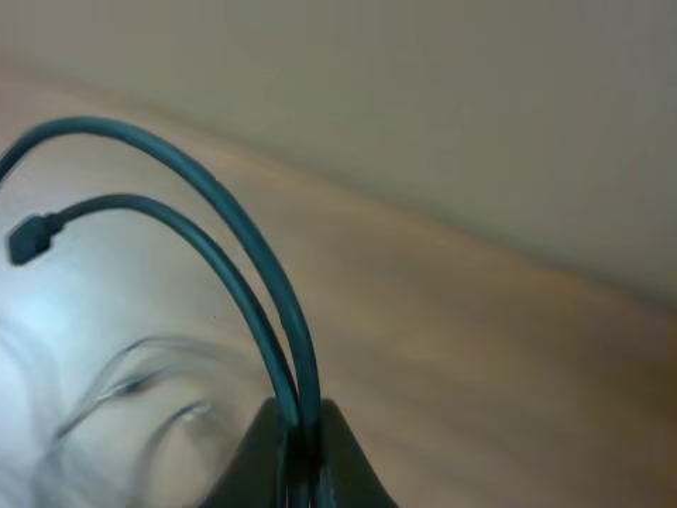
Prompt: Okay, the point at (168, 91) versus the point at (137, 364): which one's closer to the camera? Answer in JSON.
Response: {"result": "point at (137, 364)"}

Prompt: Estimate the distance from the camera to the point at (50, 78). Measure in centimeters. Answer in JSON.
Response: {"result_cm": 61.7}

Prompt: Estimate depth: the point at (200, 92). Measure in centimeters. Answer in JSON.
Response: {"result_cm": 55.9}

